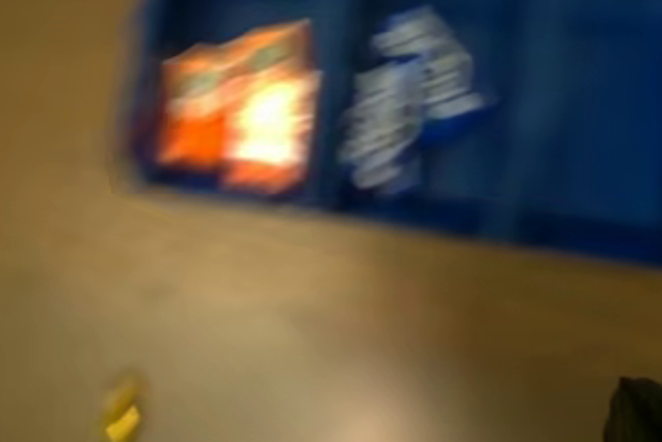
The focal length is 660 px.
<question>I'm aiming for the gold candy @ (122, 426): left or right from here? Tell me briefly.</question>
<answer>The gold candy @ (122, 426)? left.</answer>
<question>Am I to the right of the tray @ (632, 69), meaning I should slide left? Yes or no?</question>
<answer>No.</answer>
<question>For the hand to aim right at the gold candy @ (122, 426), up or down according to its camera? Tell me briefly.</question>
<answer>Down, toward the gold candy @ (122, 426).</answer>
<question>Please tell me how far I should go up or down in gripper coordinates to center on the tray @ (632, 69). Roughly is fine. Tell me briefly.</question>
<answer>It's 51 millimetres down.</answer>
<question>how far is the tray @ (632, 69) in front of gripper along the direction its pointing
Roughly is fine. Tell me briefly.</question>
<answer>Around 290 millimetres forward.</answer>
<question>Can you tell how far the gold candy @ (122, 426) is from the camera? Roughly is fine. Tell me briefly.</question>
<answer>About 383 millimetres from the camera.</answer>
